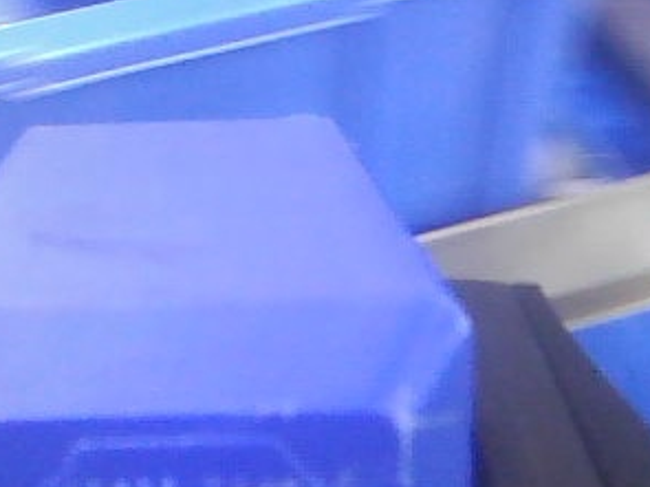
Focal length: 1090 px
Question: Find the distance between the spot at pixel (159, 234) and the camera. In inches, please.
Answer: 3.6 in

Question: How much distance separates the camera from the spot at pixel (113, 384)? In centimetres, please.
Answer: 7.4 cm

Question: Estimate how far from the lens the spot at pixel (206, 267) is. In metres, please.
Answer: 0.087 m

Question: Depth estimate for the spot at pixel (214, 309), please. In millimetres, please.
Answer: 82 mm

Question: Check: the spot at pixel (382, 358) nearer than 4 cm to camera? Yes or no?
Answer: no

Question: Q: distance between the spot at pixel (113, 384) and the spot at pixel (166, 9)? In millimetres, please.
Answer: 307 mm

